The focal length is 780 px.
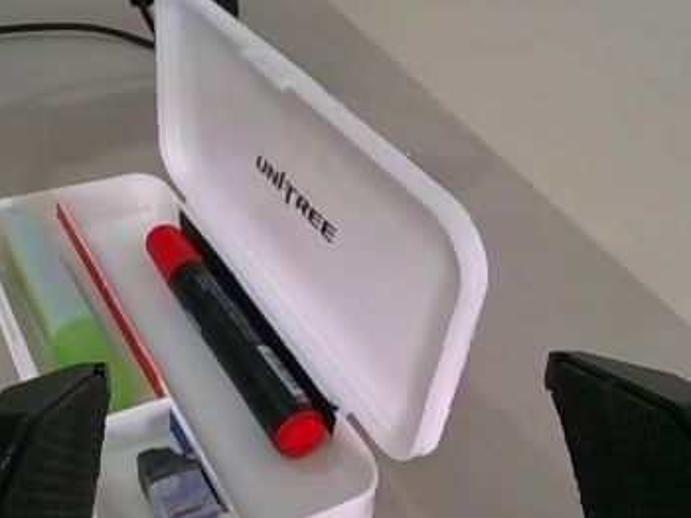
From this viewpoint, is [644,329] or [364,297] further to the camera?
[644,329]

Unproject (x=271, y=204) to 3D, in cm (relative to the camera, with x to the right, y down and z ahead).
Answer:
(-2.8, -2.0, 28.9)

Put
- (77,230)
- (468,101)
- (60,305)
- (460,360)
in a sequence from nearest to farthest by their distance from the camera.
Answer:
(460,360) → (60,305) → (77,230) → (468,101)

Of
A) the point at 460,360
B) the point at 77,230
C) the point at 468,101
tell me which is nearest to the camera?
the point at 460,360

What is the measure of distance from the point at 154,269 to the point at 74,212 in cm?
5.2

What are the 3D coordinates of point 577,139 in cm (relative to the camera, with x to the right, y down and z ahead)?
(14.3, -7.4, 50.7)

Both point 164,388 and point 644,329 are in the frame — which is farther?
point 644,329

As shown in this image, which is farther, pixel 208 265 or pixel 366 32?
pixel 366 32

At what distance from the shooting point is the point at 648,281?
1.257 ft

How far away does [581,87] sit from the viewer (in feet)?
1.899

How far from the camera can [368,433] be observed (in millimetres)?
273

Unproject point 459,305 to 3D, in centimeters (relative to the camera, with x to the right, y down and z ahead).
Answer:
(2.9, 1.2, 20.6)

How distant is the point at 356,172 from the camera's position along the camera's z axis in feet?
0.772

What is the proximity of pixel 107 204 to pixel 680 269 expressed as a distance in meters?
0.278

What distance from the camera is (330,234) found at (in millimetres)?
257

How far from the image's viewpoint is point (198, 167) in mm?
338

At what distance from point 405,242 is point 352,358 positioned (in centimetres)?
5.5

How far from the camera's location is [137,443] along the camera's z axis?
0.260 metres

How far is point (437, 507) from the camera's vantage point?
0.829 feet

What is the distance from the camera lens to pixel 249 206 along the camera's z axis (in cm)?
30.4

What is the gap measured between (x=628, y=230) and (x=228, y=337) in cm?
23.6

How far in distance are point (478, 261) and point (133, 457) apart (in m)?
0.136

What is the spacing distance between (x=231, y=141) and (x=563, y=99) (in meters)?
0.323
